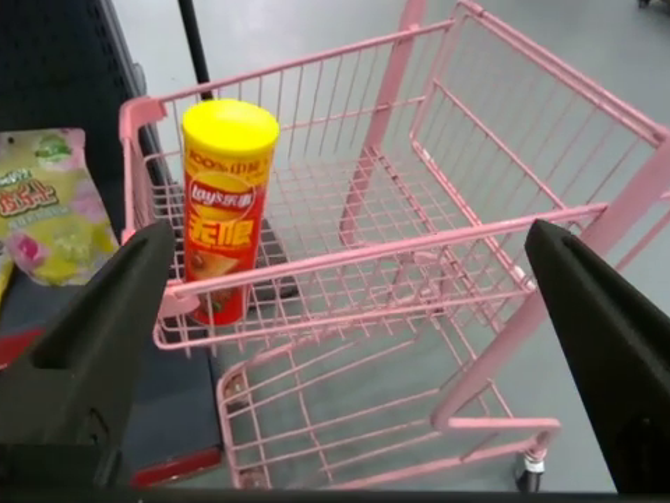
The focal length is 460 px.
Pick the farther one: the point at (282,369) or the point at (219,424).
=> The point at (282,369)
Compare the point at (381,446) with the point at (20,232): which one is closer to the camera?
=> The point at (20,232)
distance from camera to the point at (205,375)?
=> 0.93 m
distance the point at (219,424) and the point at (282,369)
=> 0.20 m
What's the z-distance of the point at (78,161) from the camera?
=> 0.51 m
